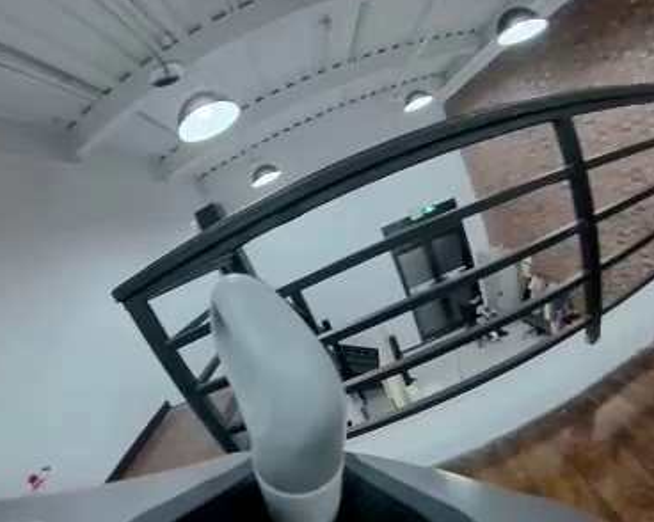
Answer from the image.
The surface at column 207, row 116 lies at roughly 1.91m from the camera.
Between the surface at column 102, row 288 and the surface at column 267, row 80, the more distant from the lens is the surface at column 267, row 80.
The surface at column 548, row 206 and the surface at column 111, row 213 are 6.25m apart.
